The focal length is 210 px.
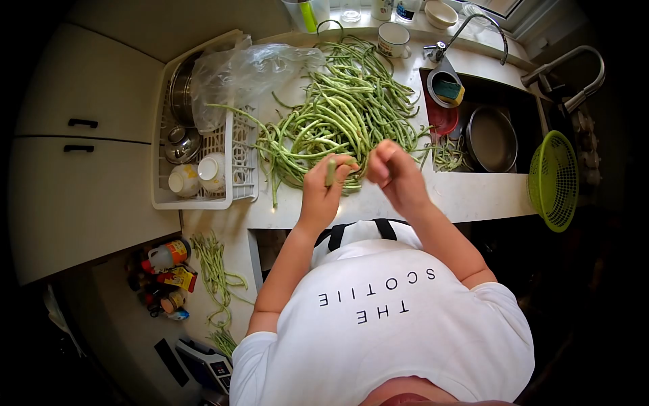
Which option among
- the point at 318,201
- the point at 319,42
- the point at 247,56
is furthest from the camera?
the point at 319,42

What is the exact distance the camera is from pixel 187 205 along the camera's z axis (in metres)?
0.50

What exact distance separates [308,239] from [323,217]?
0.04m

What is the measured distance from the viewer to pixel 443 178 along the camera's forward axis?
19.99 inches

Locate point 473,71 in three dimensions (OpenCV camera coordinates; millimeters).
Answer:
(483, -416, 449)

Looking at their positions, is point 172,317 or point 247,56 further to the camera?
point 172,317

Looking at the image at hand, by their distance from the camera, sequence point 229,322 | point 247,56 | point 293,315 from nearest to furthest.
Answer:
point 293,315 < point 247,56 < point 229,322

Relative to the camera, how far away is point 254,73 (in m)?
0.37

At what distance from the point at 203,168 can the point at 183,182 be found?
0.12m

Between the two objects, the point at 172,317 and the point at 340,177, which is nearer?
the point at 340,177

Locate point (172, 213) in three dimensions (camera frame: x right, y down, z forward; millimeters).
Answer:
(-535, 49, 578)

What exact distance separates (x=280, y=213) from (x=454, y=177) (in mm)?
511

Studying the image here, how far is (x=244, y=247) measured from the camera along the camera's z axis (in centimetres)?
62.1

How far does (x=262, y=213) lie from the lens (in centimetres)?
60.0

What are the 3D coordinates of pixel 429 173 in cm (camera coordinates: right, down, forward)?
(28.4, -7.1, 51.7)

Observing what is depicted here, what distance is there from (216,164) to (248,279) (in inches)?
15.43

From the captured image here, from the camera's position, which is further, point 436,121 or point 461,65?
point 436,121

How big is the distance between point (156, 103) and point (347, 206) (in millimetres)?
711

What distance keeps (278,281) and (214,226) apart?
0.42 metres

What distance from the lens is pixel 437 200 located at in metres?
0.52

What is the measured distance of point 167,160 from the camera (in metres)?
0.52

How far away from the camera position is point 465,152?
68.9cm

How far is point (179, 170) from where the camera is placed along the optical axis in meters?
0.52
